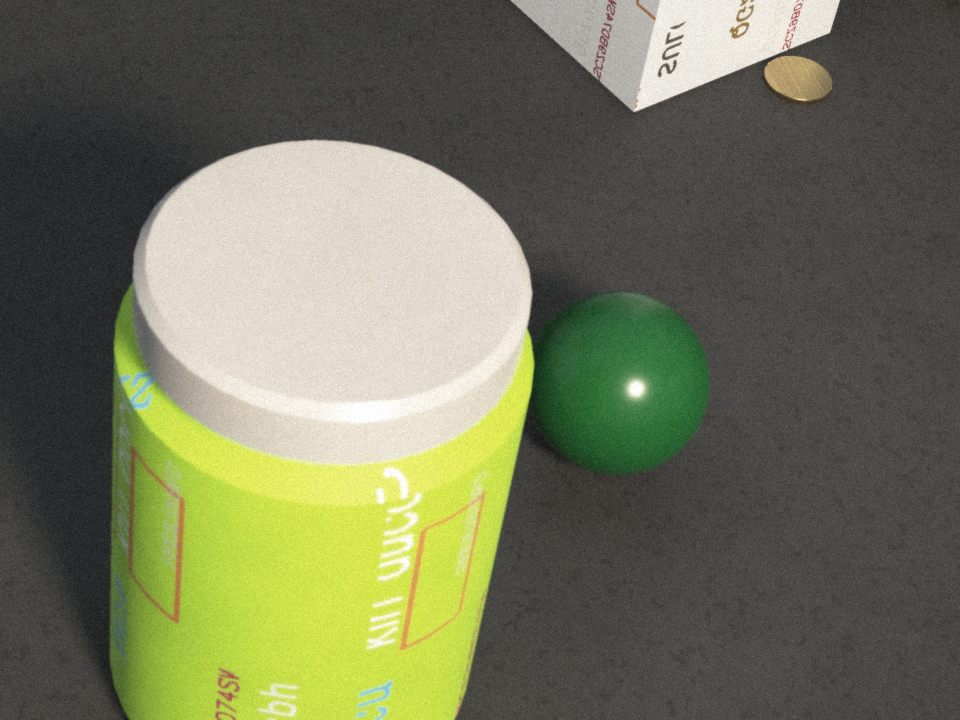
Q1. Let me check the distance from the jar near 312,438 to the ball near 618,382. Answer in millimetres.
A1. 137

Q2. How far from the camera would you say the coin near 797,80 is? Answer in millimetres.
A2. 624

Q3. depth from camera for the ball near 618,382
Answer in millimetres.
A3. 482

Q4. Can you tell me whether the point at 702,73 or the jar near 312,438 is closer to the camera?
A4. jar near 312,438

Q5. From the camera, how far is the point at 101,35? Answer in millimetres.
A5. 600

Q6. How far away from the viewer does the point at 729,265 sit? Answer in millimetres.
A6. 569

